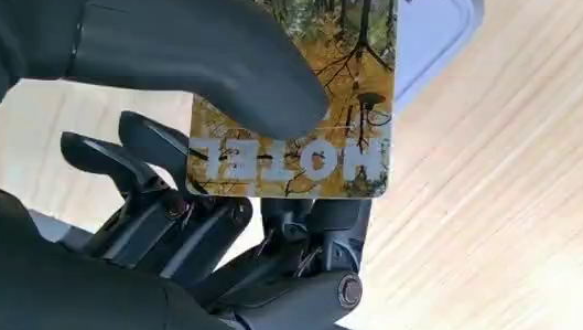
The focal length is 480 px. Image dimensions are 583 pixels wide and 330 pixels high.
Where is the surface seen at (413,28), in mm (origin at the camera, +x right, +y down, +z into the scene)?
(43, -48, 166)

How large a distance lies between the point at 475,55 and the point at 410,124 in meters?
0.039

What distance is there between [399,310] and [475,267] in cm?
5.4

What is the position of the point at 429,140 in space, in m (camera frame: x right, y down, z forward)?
(0.063, -0.011, 0.217)

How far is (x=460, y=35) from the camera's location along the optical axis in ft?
0.557

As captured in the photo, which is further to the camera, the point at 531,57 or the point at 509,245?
the point at 509,245

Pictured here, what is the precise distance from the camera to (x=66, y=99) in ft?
0.678

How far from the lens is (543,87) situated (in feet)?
0.674

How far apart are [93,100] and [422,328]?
23.5 cm

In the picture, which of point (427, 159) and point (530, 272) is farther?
point (530, 272)

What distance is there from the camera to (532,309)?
300 mm

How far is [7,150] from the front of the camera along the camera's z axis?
0.218 meters

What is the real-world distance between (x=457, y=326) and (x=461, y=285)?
42 millimetres

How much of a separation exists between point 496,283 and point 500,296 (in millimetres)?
15

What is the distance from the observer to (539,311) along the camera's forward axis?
0.302 meters

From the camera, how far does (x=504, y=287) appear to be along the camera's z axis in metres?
0.284

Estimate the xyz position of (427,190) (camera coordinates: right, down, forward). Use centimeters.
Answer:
(6.7, 1.3, 23.3)

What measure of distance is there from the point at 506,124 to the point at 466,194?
1.66 inches

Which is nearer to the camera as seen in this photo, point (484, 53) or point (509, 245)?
point (484, 53)

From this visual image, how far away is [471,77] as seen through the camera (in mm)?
200

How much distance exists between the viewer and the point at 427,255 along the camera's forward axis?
0.261 meters
